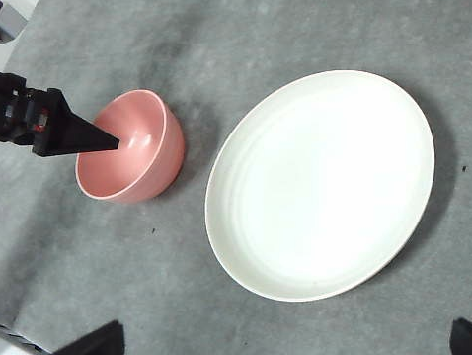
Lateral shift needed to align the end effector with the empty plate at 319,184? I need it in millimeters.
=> 27 millimeters to the right
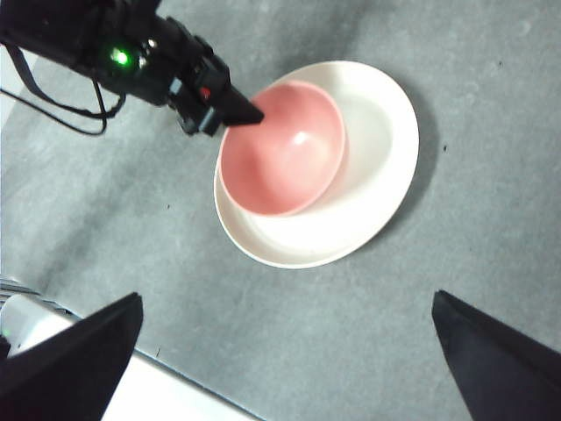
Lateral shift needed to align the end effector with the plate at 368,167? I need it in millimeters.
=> 71 millimeters to the right
